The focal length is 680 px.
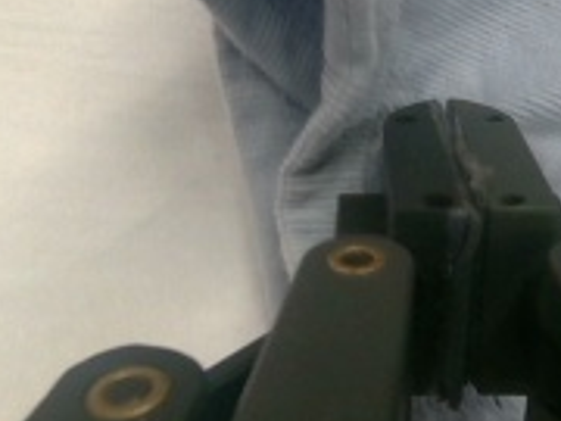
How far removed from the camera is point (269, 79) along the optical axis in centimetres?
10.3

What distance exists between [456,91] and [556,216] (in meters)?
0.038

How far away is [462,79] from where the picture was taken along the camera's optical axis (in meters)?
0.104

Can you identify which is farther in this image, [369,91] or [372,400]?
[369,91]

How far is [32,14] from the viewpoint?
0.120 meters

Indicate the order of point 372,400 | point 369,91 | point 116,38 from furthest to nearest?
point 116,38
point 369,91
point 372,400

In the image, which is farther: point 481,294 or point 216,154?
point 216,154

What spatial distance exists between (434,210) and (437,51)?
4.3 centimetres

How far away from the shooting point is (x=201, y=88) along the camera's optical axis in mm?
119

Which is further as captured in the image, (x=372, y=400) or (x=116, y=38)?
(x=116, y=38)

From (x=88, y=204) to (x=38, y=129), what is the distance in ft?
0.048

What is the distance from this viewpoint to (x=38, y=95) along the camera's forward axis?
0.114m

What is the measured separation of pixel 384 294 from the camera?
0.066m

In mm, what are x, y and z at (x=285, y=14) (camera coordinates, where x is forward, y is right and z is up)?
(99, 1, 28)

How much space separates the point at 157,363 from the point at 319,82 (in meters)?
0.051

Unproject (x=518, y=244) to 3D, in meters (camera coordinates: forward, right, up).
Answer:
(0.071, 0.026, -0.004)

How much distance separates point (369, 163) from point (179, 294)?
0.114 ft

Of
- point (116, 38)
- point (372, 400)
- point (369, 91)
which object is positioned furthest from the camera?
point (116, 38)

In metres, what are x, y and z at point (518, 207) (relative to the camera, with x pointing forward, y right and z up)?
(0.070, 0.026, 0.000)

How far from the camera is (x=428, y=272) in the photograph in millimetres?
75

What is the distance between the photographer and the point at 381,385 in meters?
0.056

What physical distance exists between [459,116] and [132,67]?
0.186ft

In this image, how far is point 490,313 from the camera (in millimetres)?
74
